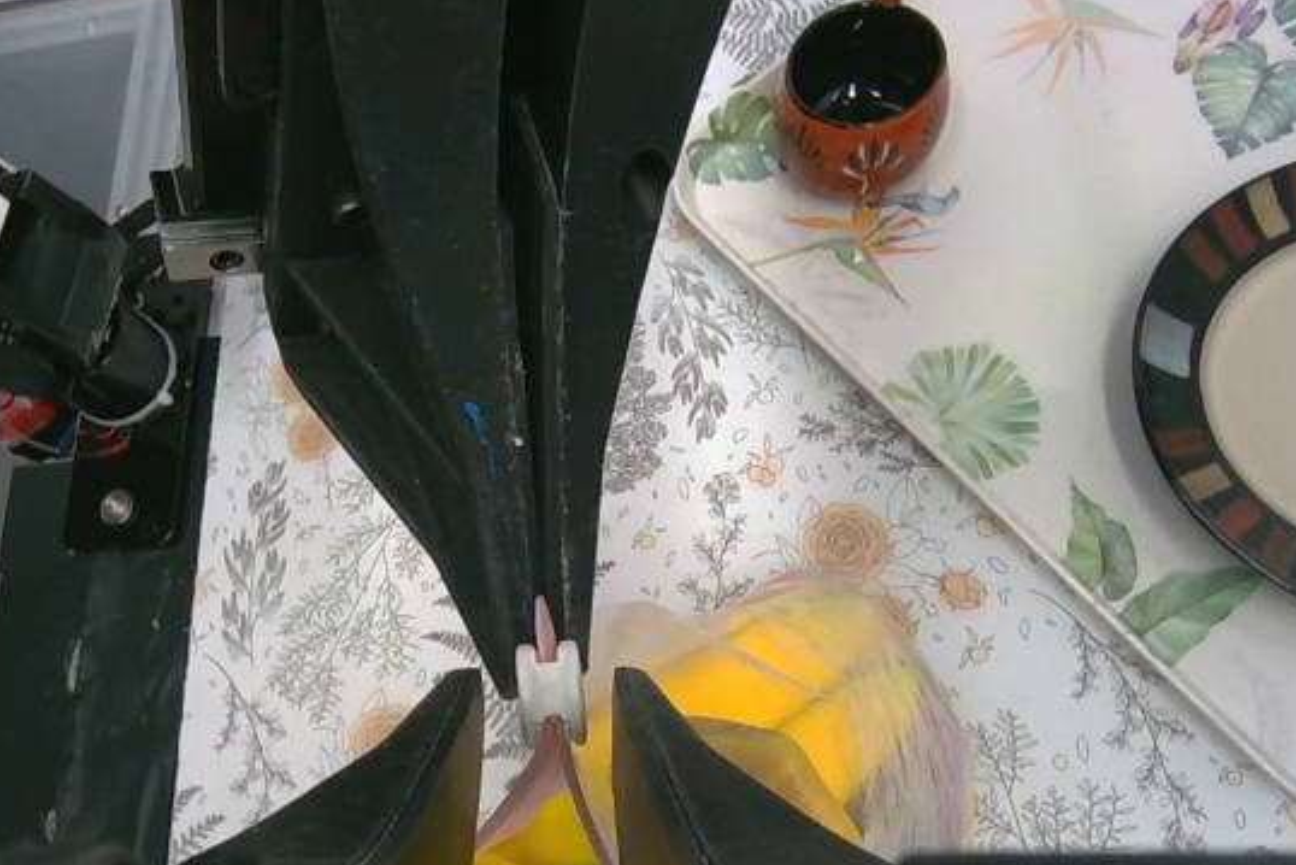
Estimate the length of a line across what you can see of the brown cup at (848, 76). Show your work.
Real span ≈ 8.6 cm
Edges: (812, 21), (912, 172)
Span in the image = √((912 − 812)² + (172 − 21)²) = 181 px
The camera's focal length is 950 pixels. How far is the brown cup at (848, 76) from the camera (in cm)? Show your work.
Depth = focal length × real span / span in the image = 950 × 8.6 / 181 = 45.1 cm
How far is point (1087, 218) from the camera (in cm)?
45.8
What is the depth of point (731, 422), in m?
0.47
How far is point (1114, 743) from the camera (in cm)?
40.0
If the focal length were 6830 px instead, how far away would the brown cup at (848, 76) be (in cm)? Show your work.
Depth = focal length × real span / span in the image = 6830 × 8.6 / 181 = 324.5 cm
